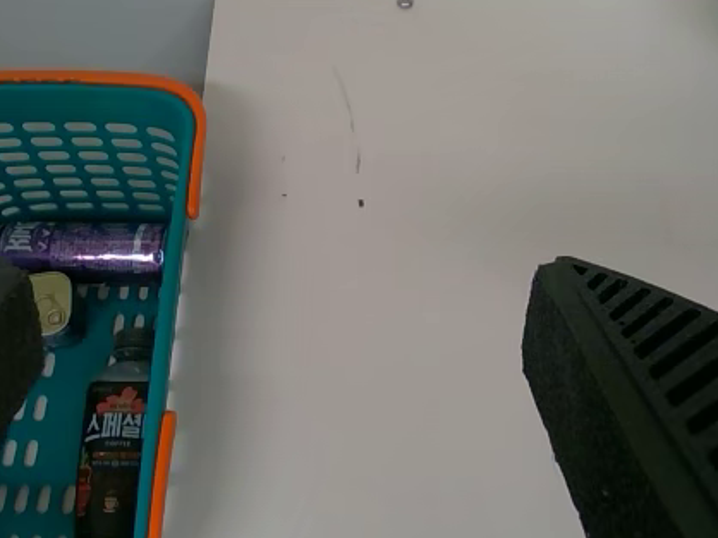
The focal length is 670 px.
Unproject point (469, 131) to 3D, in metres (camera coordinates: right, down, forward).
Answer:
(0.087, -0.109, 0.528)

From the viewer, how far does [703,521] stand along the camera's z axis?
69 mm

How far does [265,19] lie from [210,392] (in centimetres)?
32.2

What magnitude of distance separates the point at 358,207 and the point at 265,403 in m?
0.157

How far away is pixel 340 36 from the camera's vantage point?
0.561 m

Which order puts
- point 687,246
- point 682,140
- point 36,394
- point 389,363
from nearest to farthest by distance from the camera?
1. point 389,363
2. point 687,246
3. point 682,140
4. point 36,394

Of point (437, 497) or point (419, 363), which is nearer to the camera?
point (437, 497)

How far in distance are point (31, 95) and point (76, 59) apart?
0.190 meters

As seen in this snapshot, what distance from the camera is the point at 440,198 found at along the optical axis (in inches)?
19.83

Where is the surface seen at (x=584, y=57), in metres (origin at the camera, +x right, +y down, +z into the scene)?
(0.191, -0.179, 0.562)

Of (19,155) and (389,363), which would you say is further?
(19,155)

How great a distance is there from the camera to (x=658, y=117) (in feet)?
1.774

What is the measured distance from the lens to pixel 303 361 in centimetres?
45.1

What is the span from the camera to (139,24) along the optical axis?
0.619 m

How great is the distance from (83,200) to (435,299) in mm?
348

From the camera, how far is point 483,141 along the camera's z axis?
525mm

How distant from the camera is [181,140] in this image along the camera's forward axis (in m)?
0.495

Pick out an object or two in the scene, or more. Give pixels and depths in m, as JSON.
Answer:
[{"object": "dark coffee bottle", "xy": [109, 459], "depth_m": 0.488}, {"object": "basket", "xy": [160, 332], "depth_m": 0.392}]
